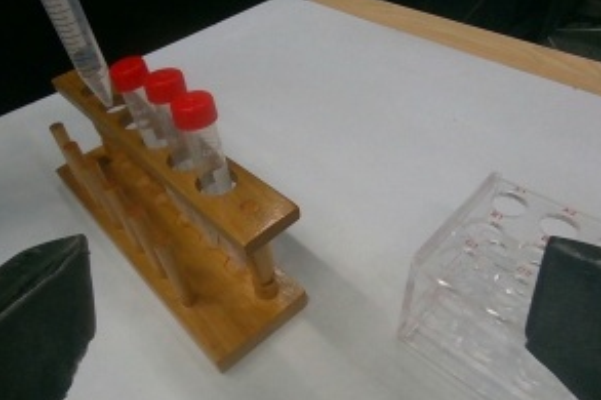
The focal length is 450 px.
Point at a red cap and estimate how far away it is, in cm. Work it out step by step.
Location: (193, 107)
Edges: (173, 117), (214, 104)
Apparent span = √((214 − 173)² + (117 − 104)²) = 43 px
True span ≈ 1.9 cm
Distance = focal length × true span / apparent span = 450 × 1.9 / 43 = 19.9 cm
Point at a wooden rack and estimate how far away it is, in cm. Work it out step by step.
Location: (193, 236)
Edges: (110, 109), (285, 322)
Apparent span = √((285 − 110)² + (322 − 109)²) = 276 px
True span ≈ 17.9 cm
Distance = focal length × true span / apparent span = 450 × 17.9 / 276 = 29.2 cm
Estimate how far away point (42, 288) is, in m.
0.06
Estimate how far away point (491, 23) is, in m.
1.41
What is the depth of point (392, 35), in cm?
50.9
